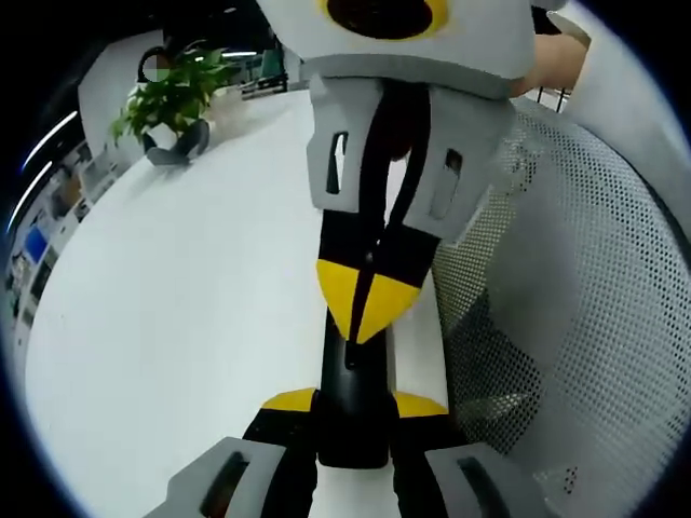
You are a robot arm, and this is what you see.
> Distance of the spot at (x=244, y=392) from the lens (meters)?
It's 0.129 meters away.
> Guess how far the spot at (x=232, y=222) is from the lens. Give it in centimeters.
Roughly 22.9 centimeters from the viewpoint.
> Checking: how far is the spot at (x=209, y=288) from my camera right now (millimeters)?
Close to 178 millimeters.
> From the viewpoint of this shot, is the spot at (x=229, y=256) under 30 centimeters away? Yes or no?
yes
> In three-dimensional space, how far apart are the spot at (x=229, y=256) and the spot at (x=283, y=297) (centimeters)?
Around 8.1 centimeters, point to point.
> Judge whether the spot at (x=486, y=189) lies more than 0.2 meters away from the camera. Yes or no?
no
